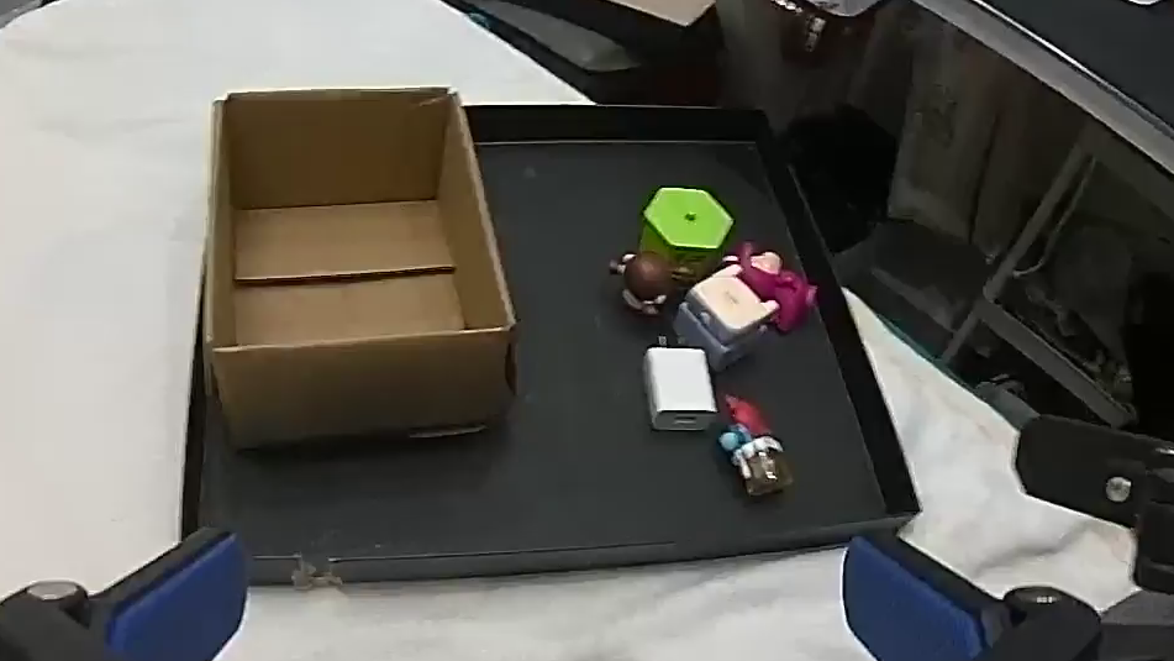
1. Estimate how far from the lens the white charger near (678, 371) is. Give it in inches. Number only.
21.2
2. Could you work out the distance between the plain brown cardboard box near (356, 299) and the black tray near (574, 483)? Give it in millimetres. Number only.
172
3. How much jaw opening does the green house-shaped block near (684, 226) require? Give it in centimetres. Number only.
5.6
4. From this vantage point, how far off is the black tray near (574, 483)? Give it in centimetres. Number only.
50.2
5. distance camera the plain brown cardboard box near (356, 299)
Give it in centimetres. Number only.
54.8
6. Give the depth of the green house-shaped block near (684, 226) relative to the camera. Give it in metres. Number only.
0.573
